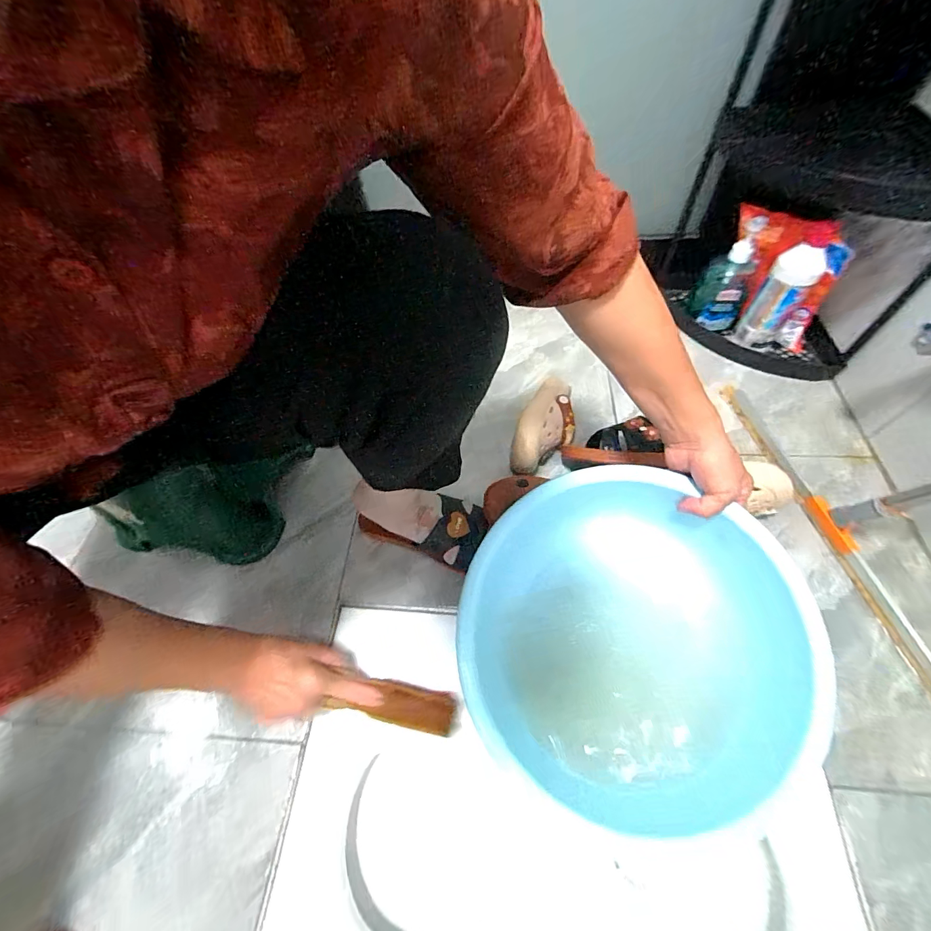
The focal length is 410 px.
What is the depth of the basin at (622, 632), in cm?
41.3
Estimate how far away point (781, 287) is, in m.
0.601
